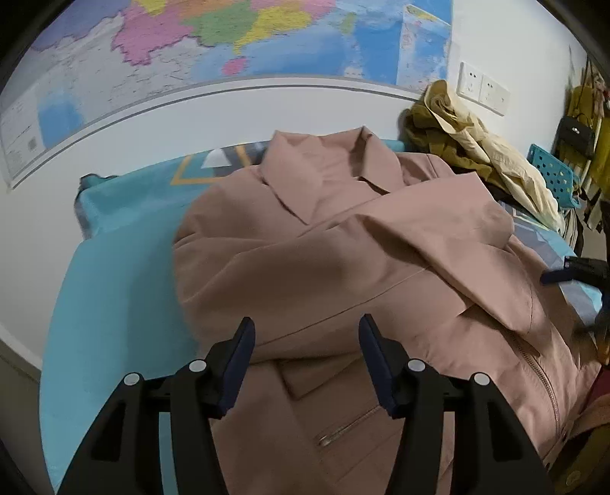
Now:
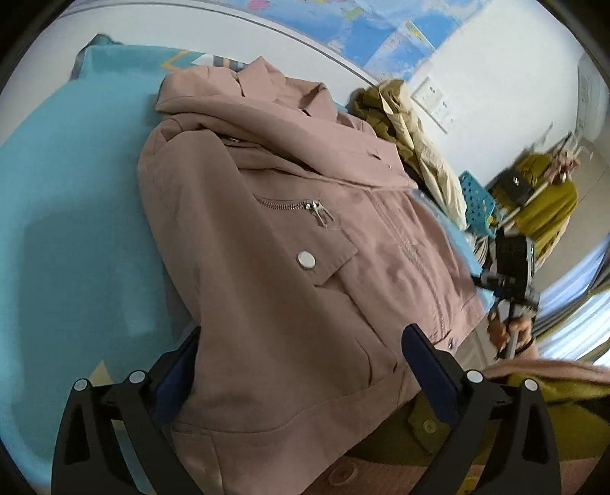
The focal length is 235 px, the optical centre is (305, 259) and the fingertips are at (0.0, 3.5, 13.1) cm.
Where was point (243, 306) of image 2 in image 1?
out of view
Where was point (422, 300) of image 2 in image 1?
[541, 425]
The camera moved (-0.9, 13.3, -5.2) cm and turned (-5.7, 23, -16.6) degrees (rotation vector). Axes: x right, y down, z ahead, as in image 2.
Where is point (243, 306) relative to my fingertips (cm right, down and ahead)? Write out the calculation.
Same point in image 1: out of view, so can't triangulate
Depth ~ 10.5 cm
Right of the camera ~ -2.9 cm
Down from the camera ~ 2.2 cm
Offset = (right, down, depth) - fingertips = (-2.9, 2.2, 10.5) - (0.0, 3.5, 13.1) = (-2.9, -1.3, -2.6) cm
Between the fingers? no
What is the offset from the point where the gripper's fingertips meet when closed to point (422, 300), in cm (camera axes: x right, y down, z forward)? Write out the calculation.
Same point in image 1: (541, 425)
Lens distortion: too large to triangulate
Depth ~ 20.2 cm
Right of the camera ~ 11.2 cm
Down from the camera ~ 4.0 cm
Offset = (right, down, depth) - fingertips = (11.2, 4.0, 20.2) - (0.0, 3.5, 13.1) = (11.2, 0.5, 7.1) cm
Between the fingers? no
